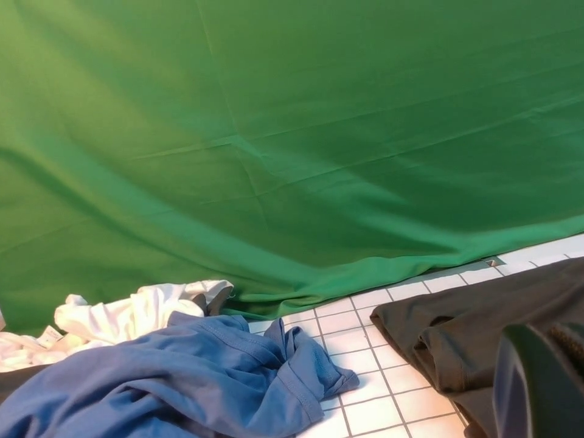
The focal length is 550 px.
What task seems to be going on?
Sorting or folding clothes
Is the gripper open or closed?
It can't be told, as only part of the gripper shows at the right edge.
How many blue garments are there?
One
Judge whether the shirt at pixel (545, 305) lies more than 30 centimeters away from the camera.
Yes
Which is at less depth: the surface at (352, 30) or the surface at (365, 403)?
The surface at (365, 403)
